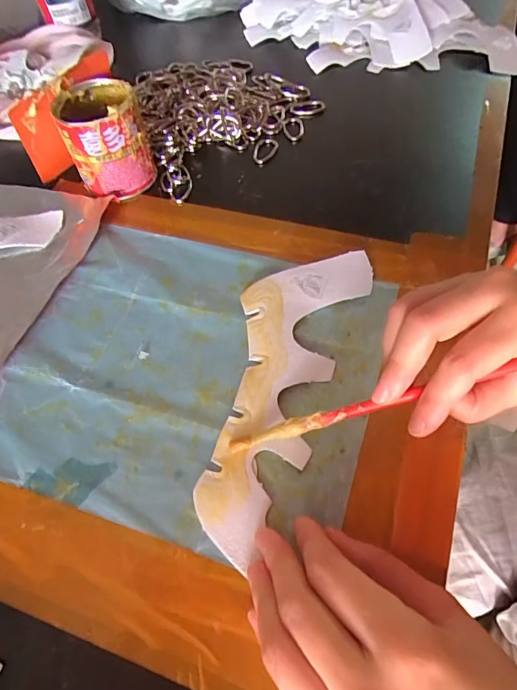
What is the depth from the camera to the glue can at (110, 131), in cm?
36.0
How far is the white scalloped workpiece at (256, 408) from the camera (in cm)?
26.9
